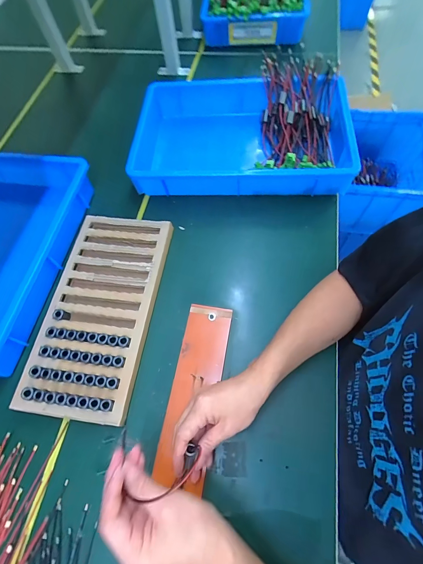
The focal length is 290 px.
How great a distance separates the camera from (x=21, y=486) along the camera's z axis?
410 millimetres

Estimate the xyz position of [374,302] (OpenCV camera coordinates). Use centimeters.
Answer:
(20.8, 2.7, 37.3)

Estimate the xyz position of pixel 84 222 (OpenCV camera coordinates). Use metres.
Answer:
(-0.247, -0.115, 0.568)

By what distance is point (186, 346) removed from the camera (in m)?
0.472

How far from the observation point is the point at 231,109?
2.215ft

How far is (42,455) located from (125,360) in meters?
0.176

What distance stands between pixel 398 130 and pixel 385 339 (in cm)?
109.2

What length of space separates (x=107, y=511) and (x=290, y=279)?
16.35 inches

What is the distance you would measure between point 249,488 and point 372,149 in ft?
4.017

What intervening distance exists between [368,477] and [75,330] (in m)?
0.446

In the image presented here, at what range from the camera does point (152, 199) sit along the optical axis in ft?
2.012

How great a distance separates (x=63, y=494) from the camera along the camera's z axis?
40.1cm

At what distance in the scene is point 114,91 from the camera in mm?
718

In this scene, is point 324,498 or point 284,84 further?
point 284,84

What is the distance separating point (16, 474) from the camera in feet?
1.365

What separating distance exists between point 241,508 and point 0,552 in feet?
1.035

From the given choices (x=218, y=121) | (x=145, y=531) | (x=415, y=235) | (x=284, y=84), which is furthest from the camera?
(x=218, y=121)

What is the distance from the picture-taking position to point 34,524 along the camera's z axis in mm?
387

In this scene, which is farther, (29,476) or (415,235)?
(29,476)

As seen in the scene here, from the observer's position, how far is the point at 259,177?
53.2cm

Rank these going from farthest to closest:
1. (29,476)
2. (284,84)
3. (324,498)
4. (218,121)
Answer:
(218,121) → (284,84) → (29,476) → (324,498)

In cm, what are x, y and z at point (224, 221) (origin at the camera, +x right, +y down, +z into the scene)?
(2.6, -12.2, 58.7)

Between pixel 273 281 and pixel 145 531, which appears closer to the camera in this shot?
pixel 145 531
